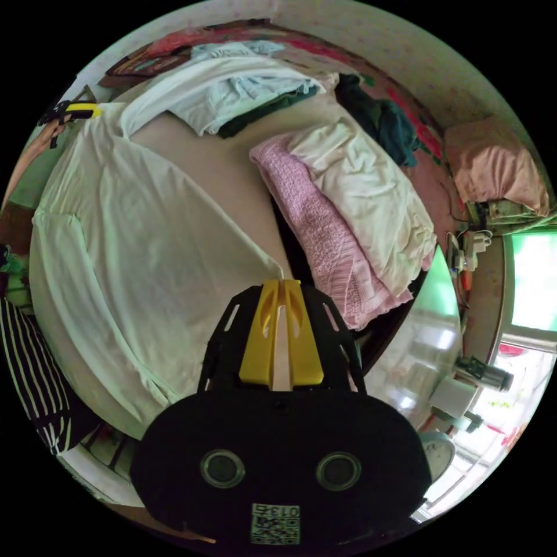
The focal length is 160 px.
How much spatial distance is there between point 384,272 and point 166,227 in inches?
11.81

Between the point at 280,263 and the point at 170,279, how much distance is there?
0.147 metres

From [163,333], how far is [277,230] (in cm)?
20.9

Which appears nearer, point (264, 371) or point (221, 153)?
point (264, 371)

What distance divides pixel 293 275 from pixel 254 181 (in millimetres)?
143

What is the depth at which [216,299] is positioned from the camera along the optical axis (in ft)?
0.651

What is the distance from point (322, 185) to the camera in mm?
158

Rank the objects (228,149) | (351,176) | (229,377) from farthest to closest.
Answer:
(228,149) > (351,176) > (229,377)

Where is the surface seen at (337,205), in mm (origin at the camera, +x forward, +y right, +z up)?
(164, 64, 88)

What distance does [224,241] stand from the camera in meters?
0.197

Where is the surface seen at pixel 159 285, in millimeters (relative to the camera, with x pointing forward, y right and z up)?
(179, -159, -1)

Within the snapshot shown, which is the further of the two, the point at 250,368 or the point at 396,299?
the point at 396,299

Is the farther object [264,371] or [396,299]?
[396,299]

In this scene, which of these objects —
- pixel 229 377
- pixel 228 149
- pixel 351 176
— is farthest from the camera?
pixel 228 149

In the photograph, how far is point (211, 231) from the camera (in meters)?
0.193

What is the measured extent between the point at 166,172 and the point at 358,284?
1.031ft

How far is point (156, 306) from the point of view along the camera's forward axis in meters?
0.179

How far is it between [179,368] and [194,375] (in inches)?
0.91

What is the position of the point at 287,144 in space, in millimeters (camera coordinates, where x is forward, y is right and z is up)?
(144, 8, 158)

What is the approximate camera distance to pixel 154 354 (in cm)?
17.8

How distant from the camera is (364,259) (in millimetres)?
190

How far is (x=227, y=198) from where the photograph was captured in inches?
7.64

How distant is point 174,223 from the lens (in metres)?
0.182
